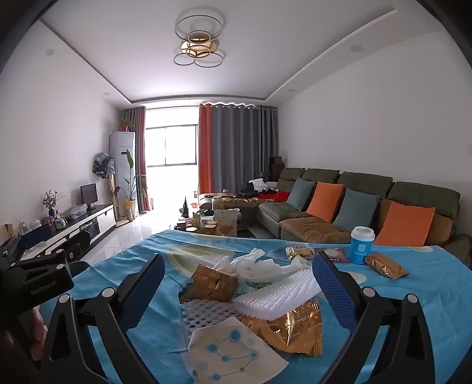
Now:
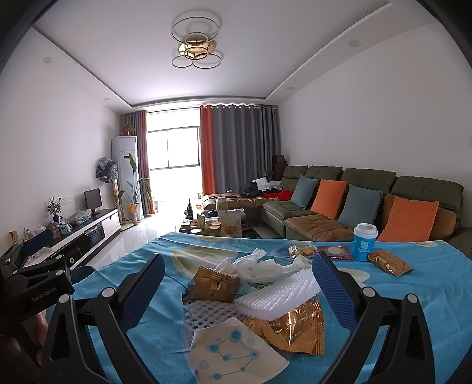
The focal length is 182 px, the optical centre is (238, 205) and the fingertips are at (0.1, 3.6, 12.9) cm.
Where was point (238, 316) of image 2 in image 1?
[236, 316]
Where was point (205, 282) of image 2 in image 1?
[203, 281]
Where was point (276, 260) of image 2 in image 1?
[274, 260]
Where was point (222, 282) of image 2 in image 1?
[221, 281]
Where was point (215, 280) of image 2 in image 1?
[214, 278]
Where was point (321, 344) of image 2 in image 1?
[319, 345]
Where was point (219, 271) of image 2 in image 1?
[218, 270]
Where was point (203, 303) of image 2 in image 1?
[200, 302]
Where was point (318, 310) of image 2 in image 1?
[316, 310]
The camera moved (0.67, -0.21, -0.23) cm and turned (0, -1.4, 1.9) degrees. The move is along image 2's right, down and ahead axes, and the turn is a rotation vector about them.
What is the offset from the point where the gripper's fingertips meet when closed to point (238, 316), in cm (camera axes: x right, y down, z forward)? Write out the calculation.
Match in image 1: (236, 316)
Lens distortion: too large to triangulate
Depth ≈ 18.0 cm
Right of the camera ≈ 0.0 cm
Down from the camera ≈ 12.7 cm
Offset = (right, down, depth) - fingertips = (0.0, 12.7, 18.0) - (0.1, 3.6, 12.9) = (-0.1, 9.1, 5.1) cm
If I closed now, would that point be between the fingertips? no
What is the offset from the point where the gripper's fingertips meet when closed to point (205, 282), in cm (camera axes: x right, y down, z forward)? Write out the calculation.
Match in image 1: (203, 281)
Lens distortion: small
Corrected for the turn = (203, 281) rotated by (0, 1.4, -1.9) degrees = (210, 282)
Disparity in x = 210 - 205 = 5 px, too small to triangulate
Depth ≈ 20.9 cm
Right of the camera ≈ -4.1 cm
Down from the camera ≈ 9.6 cm
Offset = (right, down, depth) - fingertips = (-4.1, 9.6, 20.9) - (0.1, 3.6, 12.9) = (-4.2, 6.0, 8.0) cm
If I closed now, would that point be between the fingertips? no
